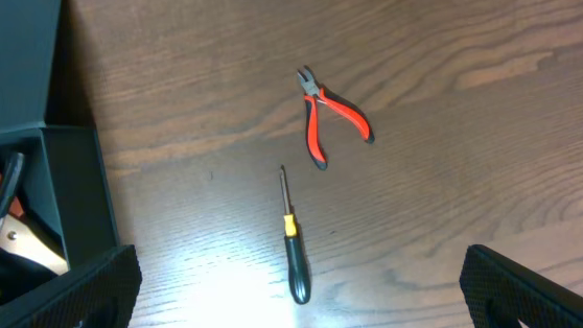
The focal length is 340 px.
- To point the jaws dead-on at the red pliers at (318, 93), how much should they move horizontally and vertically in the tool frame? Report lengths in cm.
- It's 2.0 centimeters to the right and 2.6 centimeters down in the gripper's frame.
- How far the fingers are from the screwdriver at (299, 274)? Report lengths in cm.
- About 29.2 centimeters straight-line.
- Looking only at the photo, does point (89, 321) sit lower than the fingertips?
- Yes.
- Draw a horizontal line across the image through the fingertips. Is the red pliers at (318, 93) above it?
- Yes.
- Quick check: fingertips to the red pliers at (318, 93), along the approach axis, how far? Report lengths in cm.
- 28.5 centimeters in the pointing direction.
